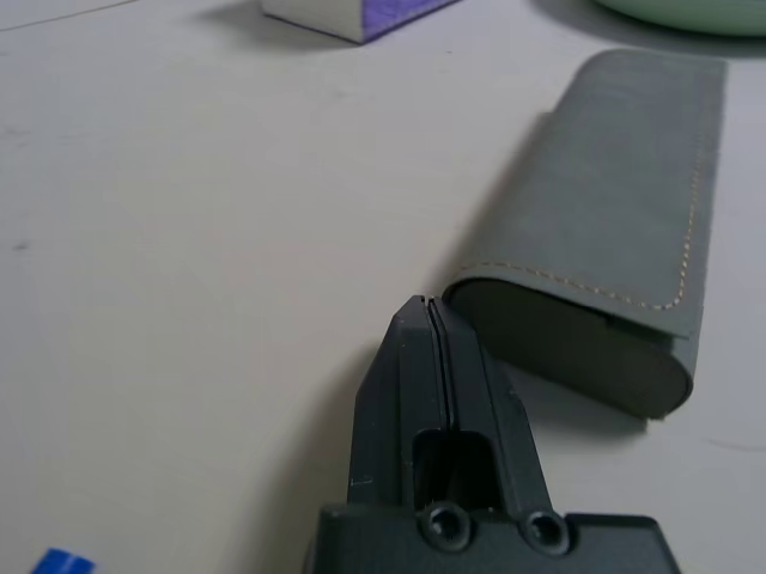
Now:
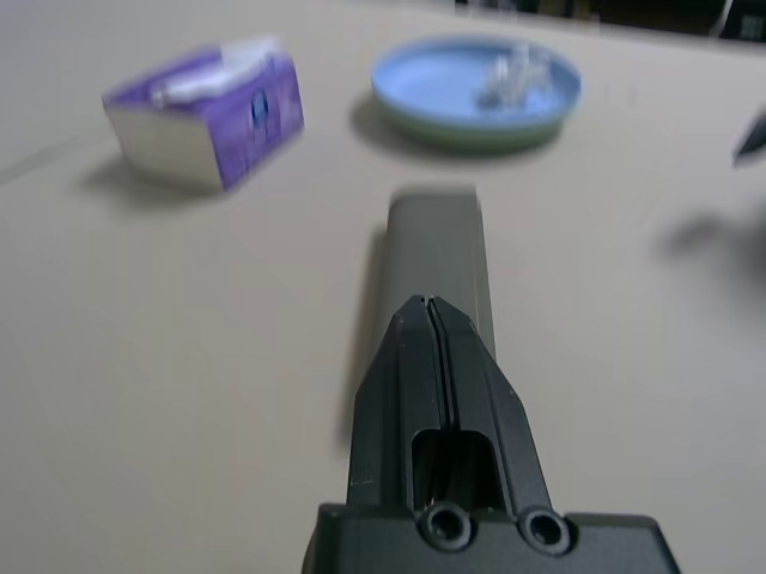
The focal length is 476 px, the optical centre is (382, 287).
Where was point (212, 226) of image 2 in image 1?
[342, 77]
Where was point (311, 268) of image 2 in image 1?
[466, 137]
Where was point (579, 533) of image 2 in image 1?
on the gripper
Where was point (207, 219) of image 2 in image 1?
[337, 69]
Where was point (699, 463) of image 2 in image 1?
out of view
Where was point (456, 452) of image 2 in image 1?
on the gripper
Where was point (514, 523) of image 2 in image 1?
on the gripper
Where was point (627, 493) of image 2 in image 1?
out of view
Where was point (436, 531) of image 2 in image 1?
on the gripper
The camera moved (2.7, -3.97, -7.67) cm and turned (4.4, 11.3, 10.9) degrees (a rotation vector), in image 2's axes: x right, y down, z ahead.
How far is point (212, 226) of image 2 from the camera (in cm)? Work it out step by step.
Same point in image 1: (342, 77)
Lens distortion: small
Corrected for the turn = (342, 77) rotated by (-4.4, -11.3, -10.9) degrees = (211, 131)
Shift in y = 131 − 226 = -95 px
Pixels from centre = 131 − 287 = -156 px
Depth = (focal length × move down − pixels from centre × move ahead) / shift = (476 × (-3.97) − (-156) × (-7.67)) / (-95) = (-1889.72 − 1196.52) / (-95) = -3086.24 / (-95) = 32.5 cm
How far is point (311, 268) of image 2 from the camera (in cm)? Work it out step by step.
Same point in image 1: (466, 137)
Lens distortion: small
Corrected for the turn = (466, 137) rotated by (-4.4, -11.3, -10.9) degrees = (346, 173)
Shift in y = 173 − 268 = -95 px
Pixels from centre = 173 − 287 = -114 px
Depth = (focal length × move down − pixels from centre × move ahead) / shift = (476 × (-3.97) − (-114) × (-7.67)) / (-95) = (-1889.72 − 874.38) / (-95) = -2764.1 / (-95) = 29.1 cm
